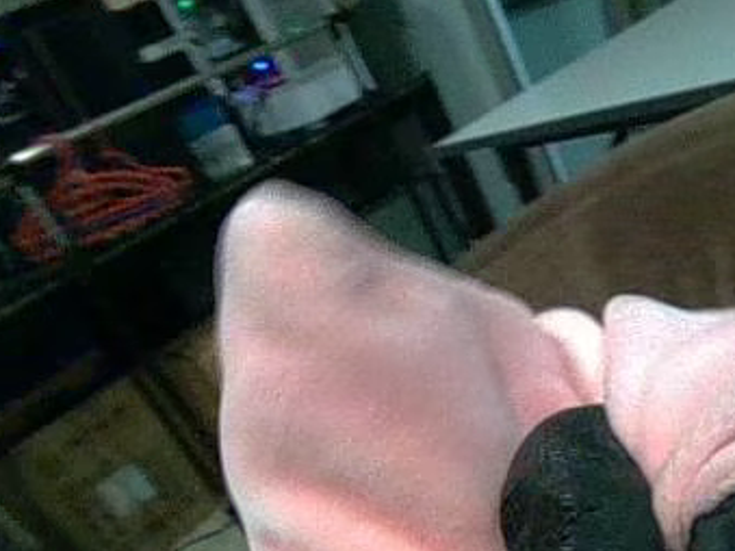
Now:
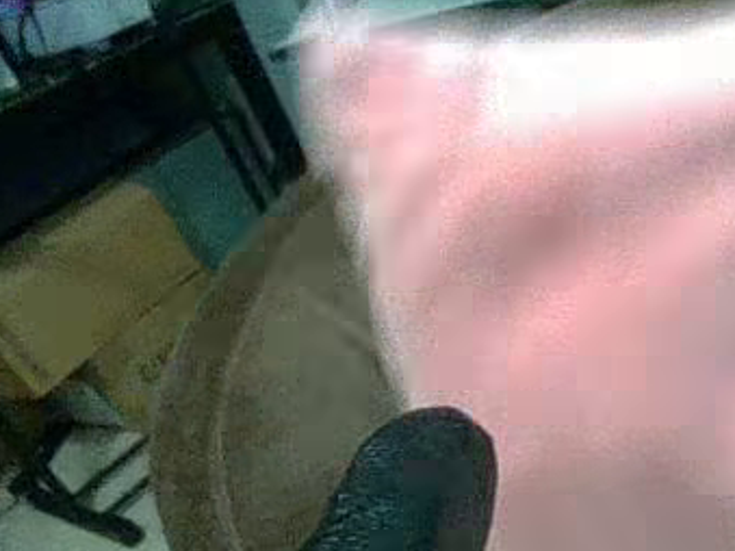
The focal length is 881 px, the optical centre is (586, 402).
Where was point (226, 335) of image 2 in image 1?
hidden
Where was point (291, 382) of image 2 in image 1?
hidden
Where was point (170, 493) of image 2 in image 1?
out of view
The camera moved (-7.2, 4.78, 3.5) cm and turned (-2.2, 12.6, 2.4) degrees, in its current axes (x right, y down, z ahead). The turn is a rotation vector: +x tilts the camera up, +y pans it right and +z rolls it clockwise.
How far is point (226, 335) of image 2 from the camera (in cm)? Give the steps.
Match in image 1: hidden, so can't triangulate
Estimated depth ≈ 59.2 cm
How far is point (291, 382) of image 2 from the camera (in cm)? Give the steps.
Match in image 1: hidden, so can't triangulate
Estimated depth ≈ 59.1 cm
